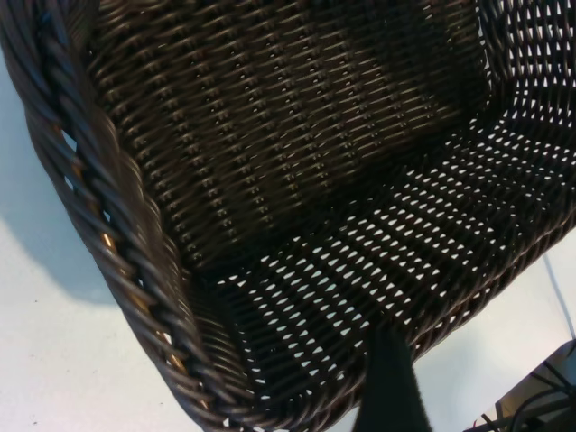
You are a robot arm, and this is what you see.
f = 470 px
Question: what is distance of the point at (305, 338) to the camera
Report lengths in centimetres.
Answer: 20.3 centimetres.

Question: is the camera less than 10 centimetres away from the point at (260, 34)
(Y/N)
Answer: N.

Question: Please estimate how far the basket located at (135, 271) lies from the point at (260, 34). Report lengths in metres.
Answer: 0.131 metres.

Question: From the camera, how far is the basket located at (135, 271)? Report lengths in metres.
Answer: 0.146 metres.

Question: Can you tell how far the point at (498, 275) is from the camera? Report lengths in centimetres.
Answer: 20.8 centimetres.

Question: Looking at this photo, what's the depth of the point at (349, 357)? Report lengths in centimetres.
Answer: 19.0 centimetres.

